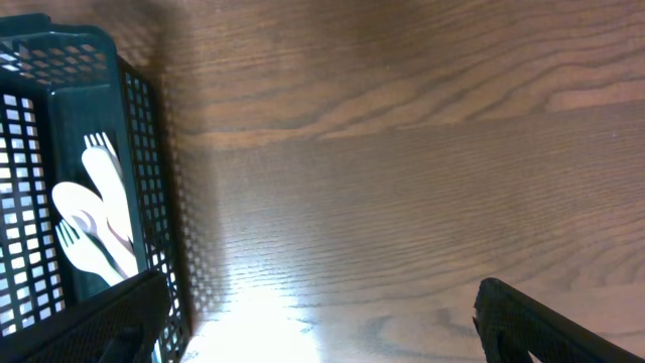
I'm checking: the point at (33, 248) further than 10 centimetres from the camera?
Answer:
Yes
